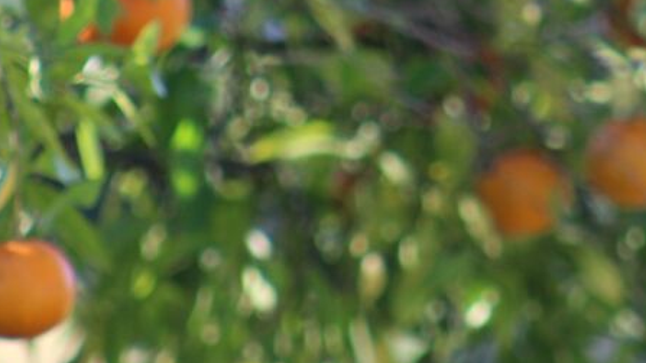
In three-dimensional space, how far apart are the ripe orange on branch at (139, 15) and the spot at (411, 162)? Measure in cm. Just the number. 27.8
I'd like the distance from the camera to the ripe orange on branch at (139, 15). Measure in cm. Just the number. 171.1
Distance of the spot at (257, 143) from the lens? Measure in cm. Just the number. 185.0
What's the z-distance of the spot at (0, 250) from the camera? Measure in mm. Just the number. 1541
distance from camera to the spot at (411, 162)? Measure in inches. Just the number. 75.5
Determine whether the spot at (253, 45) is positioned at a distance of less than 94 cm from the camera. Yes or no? No.
